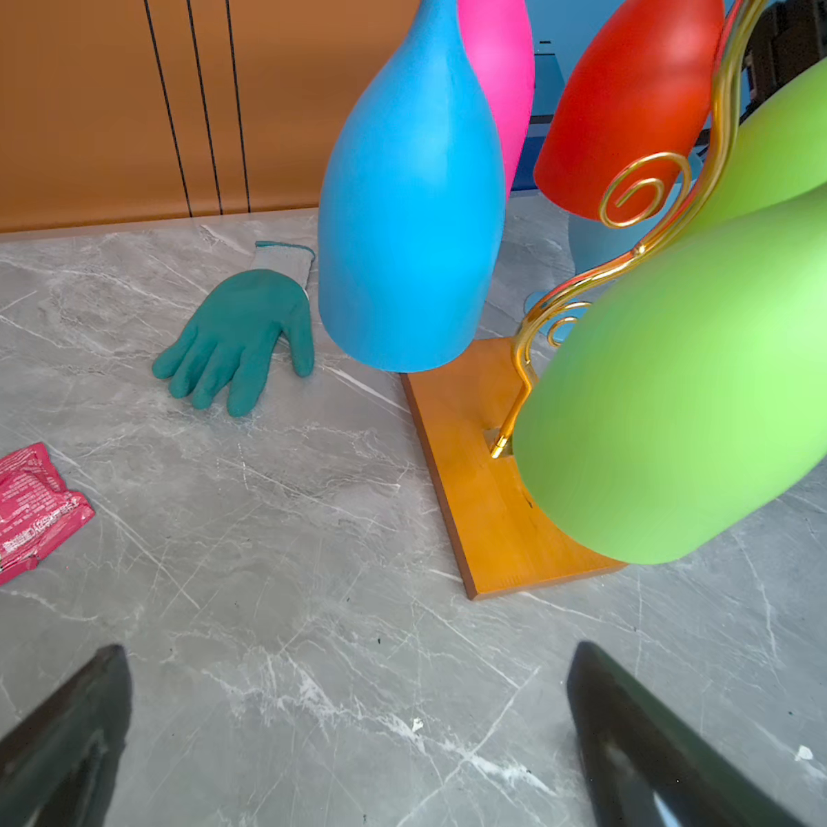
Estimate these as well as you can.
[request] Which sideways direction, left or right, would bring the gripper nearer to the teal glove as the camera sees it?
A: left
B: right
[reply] A
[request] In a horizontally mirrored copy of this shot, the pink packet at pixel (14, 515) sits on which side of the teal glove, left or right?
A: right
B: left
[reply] A
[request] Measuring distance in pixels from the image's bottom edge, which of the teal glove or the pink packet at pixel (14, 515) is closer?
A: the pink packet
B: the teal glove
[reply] A
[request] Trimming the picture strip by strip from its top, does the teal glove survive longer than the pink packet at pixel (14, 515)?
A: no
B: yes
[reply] A
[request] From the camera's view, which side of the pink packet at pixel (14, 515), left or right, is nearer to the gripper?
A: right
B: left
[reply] A
